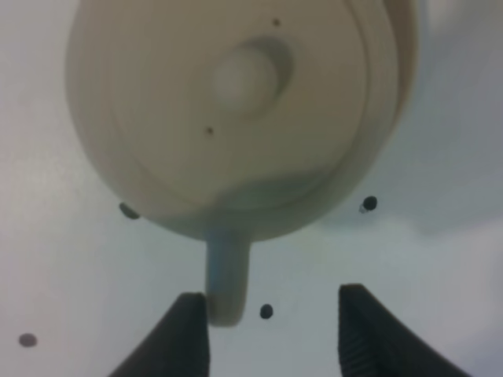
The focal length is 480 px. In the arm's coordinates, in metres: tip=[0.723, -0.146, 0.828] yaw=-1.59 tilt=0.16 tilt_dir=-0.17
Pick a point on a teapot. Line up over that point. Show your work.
Teapot: pixel (236, 102)
Spot straight below the gripper: (249, 221)
Offset right in the picture ≈ -0.006 m
Offset up in the picture ≈ 0.048 m
Picture right, in the arm's axes = (cos(yaw), sin(yaw)) = (cos(-1.59), sin(-1.59)) = (-0.019, -1.000)
Picture up, in the arm's axes = (-sin(yaw), cos(yaw)) = (1.000, -0.019)
Move = offset right * picture right + offset up * picture up = -0.006 * (-0.019, -1.000) + 0.048 * (1.000, -0.019) = (0.048, 0.005) m
Goal = tip + move = (0.723, -0.146) + (0.048, 0.005) = (0.771, -0.141) m
Length of the move = sqrt(0.048^2 + 0.005^2) = 0.048 m
Lined up already (within 0.02 m)? 0.048 >= 0.02, so no
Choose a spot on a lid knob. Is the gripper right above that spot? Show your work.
Lid knob: pixel (245, 75)
Spot straight below the gripper: (249, 221)
Offset right in the picture ≈ -0.002 m
Offset up in the picture ≈ 0.057 m
Picture right, in the arm's axes = (cos(yaw), sin(yaw)) = (cos(-1.59), sin(-1.59)) = (-0.019, -1.000)
Picture up, in the arm's axes = (-sin(yaw), cos(yaw)) = (1.000, -0.019)
Move = offset right * picture right + offset up * picture up = -0.002 * (-0.019, -1.000) + 0.057 * (1.000, -0.019) = (0.057, 0.001) m
Goal = tip + move = (0.723, -0.146) + (0.057, 0.001) = (0.780, -0.145) m
Length of the move = sqrt(0.057^2 + 0.001^2) = 0.057 m
Lined up (within 0.02 m)? 0.057 >= 0.02, so no
